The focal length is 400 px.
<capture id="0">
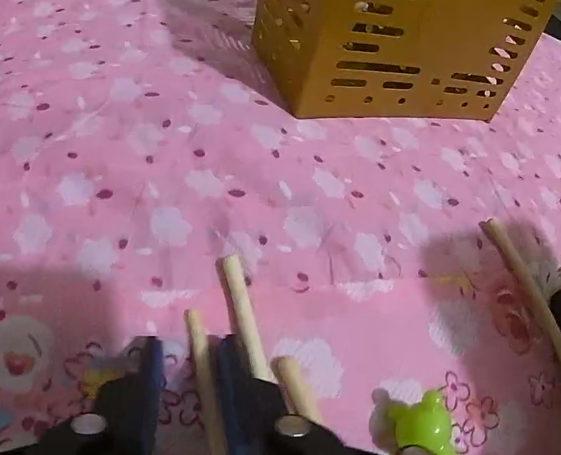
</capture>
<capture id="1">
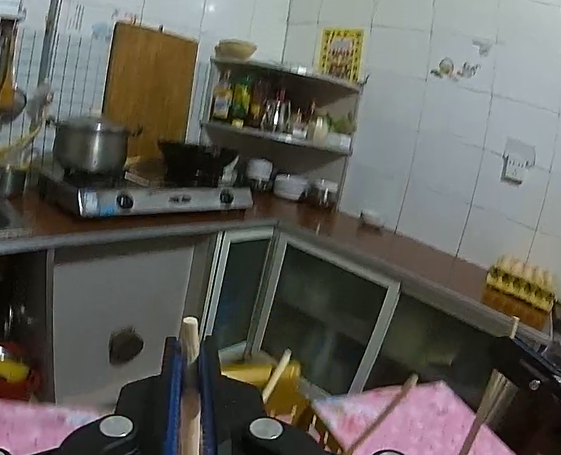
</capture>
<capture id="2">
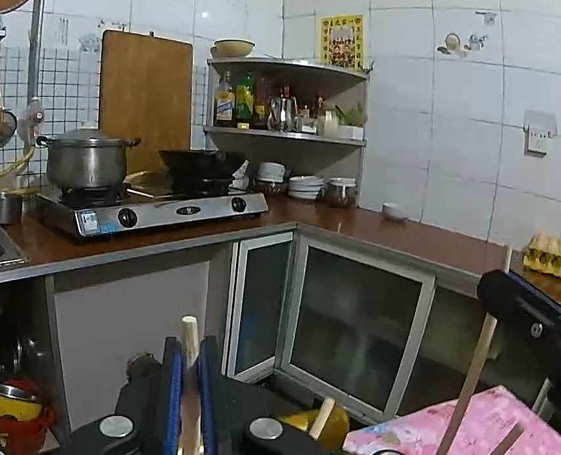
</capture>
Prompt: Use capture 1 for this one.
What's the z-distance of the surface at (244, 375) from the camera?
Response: roughly 0.308 m

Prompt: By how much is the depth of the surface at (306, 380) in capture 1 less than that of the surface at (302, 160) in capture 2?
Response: 0.487 m

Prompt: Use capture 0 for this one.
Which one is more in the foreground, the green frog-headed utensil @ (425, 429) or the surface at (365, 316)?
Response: the green frog-headed utensil @ (425, 429)

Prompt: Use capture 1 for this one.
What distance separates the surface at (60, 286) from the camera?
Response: roughly 0.970 m

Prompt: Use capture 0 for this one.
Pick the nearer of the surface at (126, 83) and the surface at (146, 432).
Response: the surface at (146, 432)

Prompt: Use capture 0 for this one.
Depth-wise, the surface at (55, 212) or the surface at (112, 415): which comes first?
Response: the surface at (112, 415)

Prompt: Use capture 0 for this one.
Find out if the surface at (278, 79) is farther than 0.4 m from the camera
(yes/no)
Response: no

